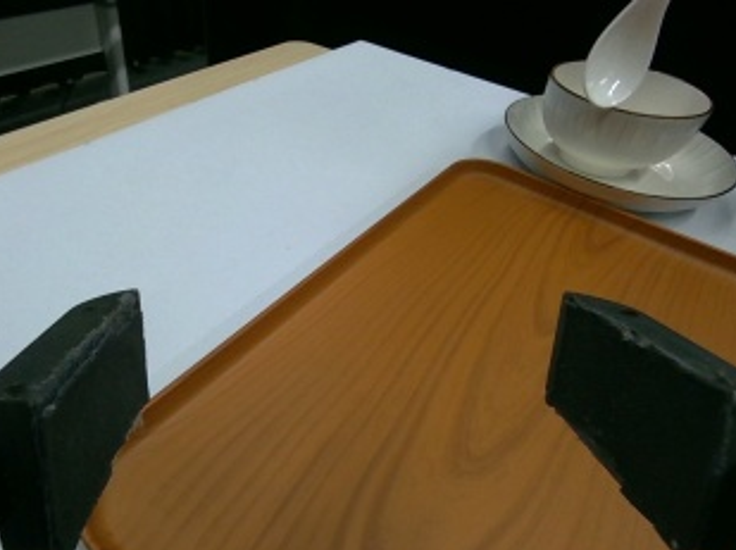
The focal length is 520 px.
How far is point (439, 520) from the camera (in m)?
0.204
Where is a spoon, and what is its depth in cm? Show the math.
Pixel: (622, 53)
Edges: (603, 33), (649, 64)
Size in the image = √((649 − 603)² + (64 − 33)²) = 55 px
Physical size ≈ 4.4 cm
Distance = focal length × physical size / size in the image = 520 × 4.4 / 55 = 41.6 cm
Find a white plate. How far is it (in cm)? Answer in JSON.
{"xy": [687, 182], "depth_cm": 40.6}
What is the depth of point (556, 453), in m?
0.231
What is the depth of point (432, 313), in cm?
29.2
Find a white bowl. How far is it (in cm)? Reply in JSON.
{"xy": [618, 122], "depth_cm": 36.2}
